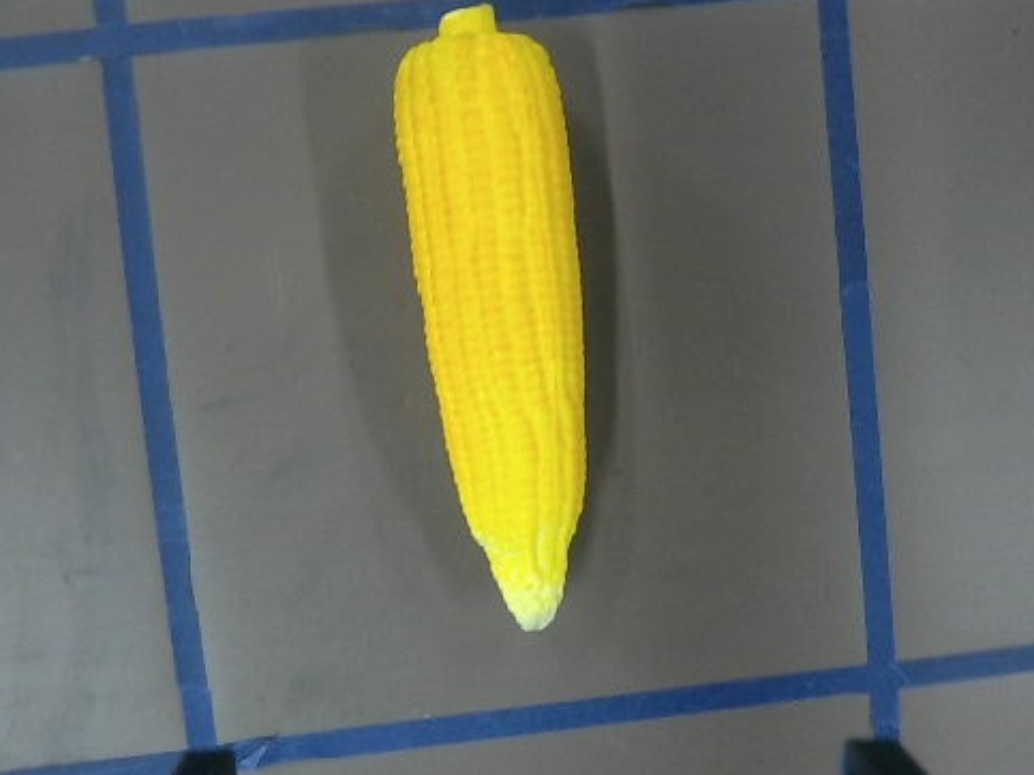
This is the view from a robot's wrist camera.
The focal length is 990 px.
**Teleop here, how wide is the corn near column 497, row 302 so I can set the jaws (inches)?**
1.9 in

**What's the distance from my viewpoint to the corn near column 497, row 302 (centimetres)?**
29.1 cm

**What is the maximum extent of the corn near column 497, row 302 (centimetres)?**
19.1 cm

